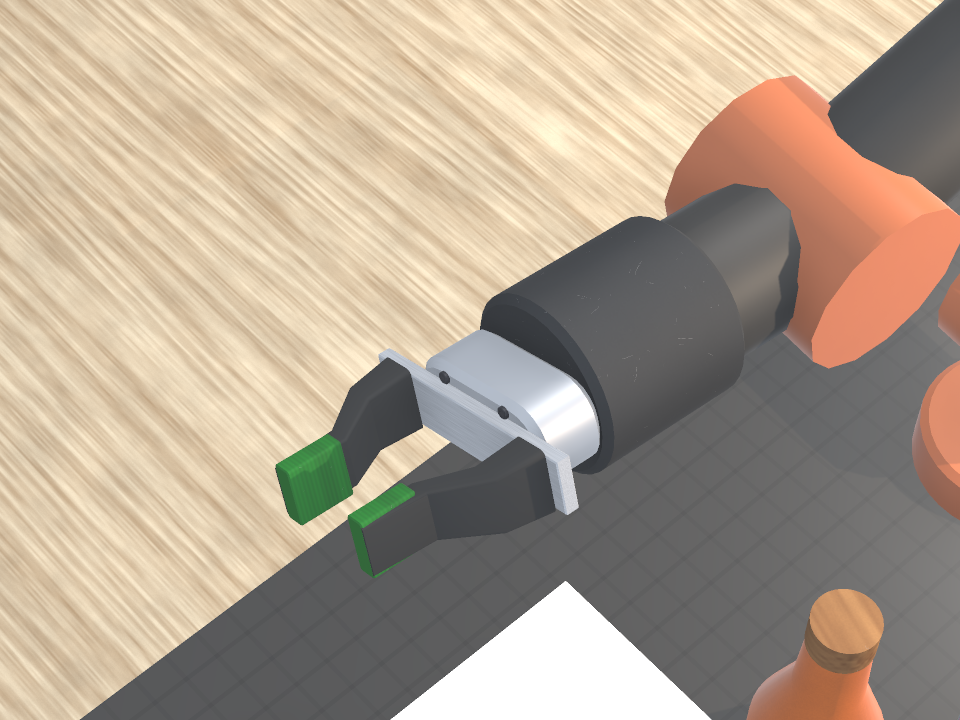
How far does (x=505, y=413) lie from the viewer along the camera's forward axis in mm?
779

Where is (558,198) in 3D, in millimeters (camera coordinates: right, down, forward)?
(77, -159, 2206)

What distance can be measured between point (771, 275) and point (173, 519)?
1.232 m

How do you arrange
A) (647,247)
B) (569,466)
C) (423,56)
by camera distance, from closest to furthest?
(569,466) < (647,247) < (423,56)

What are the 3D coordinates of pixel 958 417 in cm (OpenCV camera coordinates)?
(25.7, 3.1, 120.5)

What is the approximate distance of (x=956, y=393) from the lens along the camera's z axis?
1214 millimetres

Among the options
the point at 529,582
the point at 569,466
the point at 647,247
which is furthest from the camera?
the point at 529,582

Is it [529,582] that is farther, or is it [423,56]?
[423,56]

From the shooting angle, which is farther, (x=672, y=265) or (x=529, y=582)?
(x=529, y=582)

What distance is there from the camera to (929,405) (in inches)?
47.60

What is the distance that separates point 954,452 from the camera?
1.191 meters

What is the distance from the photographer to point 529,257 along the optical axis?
7.096 ft

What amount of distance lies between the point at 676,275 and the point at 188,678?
1.482 feet

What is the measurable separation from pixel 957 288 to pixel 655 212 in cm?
108.5

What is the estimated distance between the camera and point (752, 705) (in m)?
0.985

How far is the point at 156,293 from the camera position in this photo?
213.3 centimetres

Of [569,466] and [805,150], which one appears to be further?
[805,150]

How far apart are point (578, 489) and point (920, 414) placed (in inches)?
7.44

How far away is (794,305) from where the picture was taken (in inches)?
33.10

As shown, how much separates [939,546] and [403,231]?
1057 millimetres

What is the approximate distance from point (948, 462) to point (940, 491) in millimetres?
21

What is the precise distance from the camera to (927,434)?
47.24 inches

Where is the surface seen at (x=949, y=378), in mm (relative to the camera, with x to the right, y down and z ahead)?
(256, 10, 1219)
